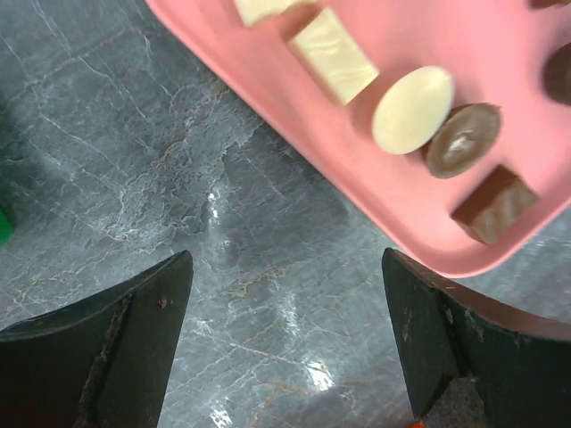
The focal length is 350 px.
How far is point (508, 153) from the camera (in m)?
0.171
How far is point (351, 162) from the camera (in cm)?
16.5
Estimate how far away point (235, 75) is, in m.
0.146
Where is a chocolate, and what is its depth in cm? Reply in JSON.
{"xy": [502, 198], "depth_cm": 16.3}
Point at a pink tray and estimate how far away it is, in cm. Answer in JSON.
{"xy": [494, 44], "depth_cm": 15.4}
